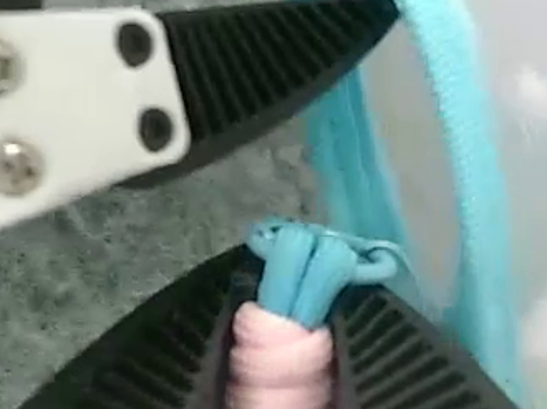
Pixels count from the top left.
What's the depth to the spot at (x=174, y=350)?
~10.6 centimetres

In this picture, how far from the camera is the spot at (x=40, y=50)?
~9.9 centimetres

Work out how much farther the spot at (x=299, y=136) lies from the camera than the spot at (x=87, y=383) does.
~14.9 centimetres

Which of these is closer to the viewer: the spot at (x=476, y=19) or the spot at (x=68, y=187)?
The spot at (x=68, y=187)

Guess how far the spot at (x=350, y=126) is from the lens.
~17.7 centimetres

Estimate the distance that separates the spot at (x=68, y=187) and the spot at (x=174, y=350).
~2.6 centimetres

